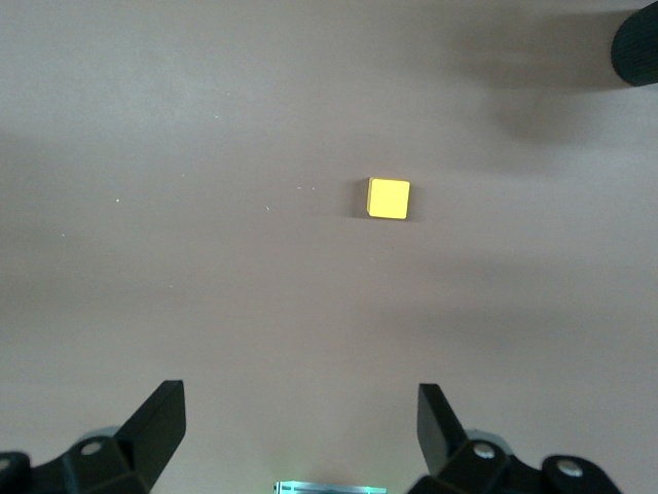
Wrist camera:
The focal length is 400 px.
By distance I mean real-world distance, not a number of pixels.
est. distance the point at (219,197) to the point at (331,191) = 163 mm
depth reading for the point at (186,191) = 577 mm
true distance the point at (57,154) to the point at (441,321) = 621 mm
